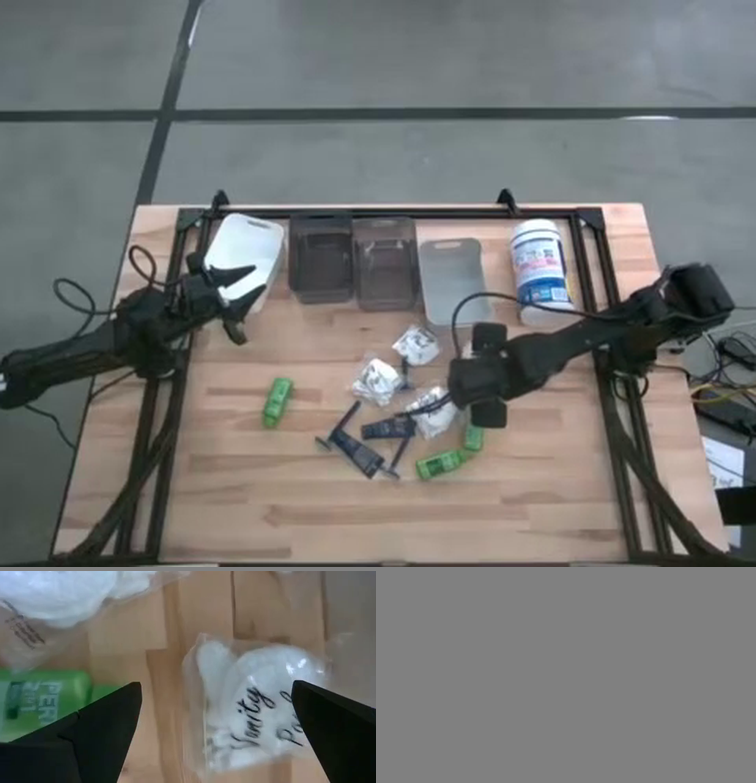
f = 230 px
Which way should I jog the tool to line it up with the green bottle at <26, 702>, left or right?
left
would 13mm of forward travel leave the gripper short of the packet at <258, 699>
yes
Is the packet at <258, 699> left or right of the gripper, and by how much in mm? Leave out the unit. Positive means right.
25
